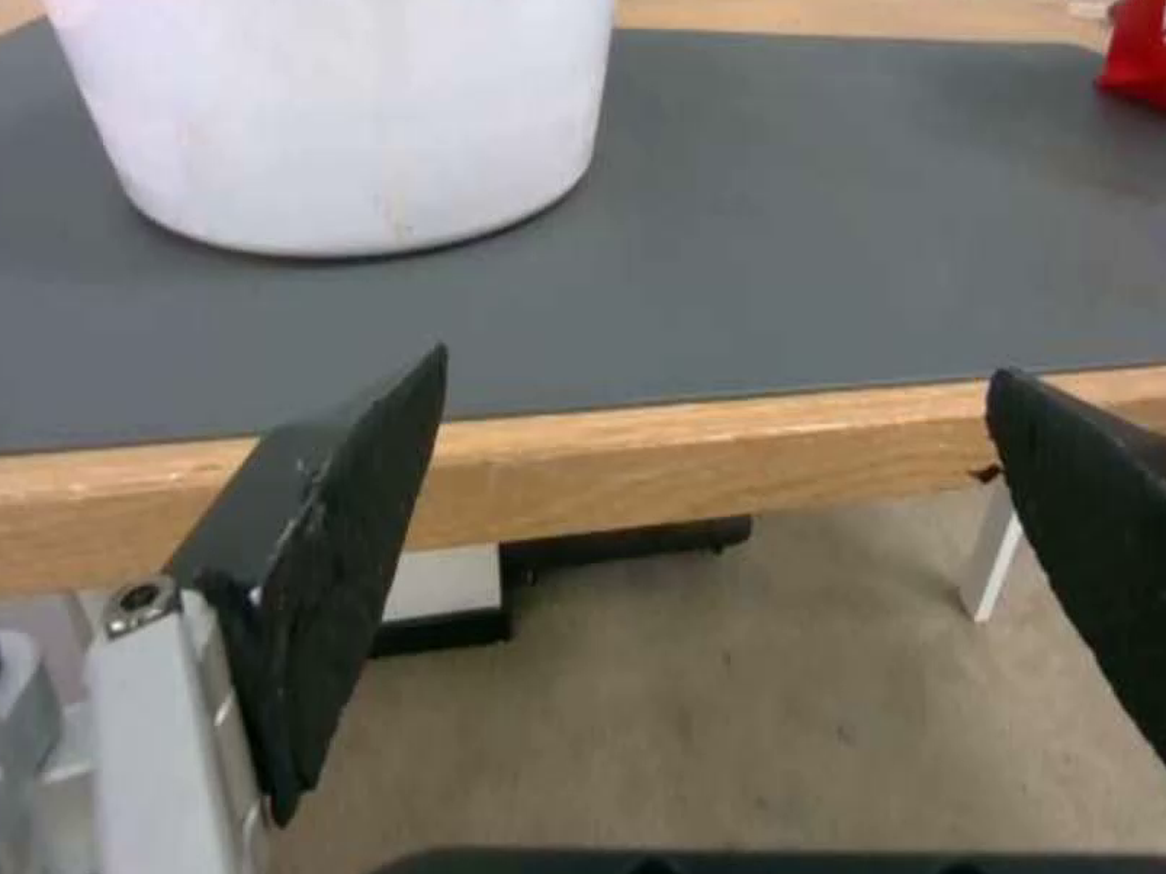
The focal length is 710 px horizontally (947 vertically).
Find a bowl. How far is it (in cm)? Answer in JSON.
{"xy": [327, 54], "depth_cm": 22.0}
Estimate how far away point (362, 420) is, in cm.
10.1
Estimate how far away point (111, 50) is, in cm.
22.4
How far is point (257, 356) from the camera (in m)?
0.212
